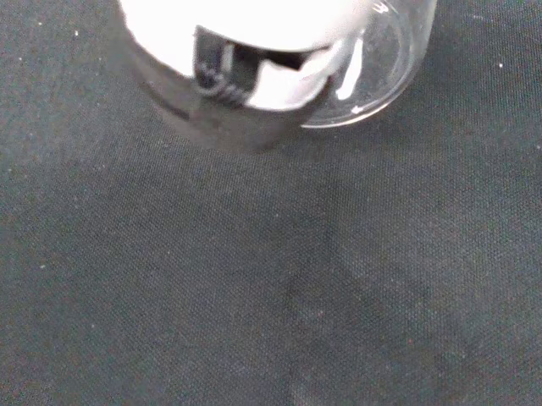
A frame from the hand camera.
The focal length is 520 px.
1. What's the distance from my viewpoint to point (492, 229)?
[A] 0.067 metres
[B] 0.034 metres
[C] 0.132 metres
C
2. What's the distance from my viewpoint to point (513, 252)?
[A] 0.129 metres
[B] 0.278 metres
A
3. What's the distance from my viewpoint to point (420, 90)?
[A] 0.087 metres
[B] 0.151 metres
B
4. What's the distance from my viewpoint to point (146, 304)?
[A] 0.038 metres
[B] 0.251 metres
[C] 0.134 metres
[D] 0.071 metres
C
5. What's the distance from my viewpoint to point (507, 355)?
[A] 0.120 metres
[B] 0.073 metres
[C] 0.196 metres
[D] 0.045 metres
A
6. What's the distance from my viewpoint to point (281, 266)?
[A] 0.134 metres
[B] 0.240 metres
A
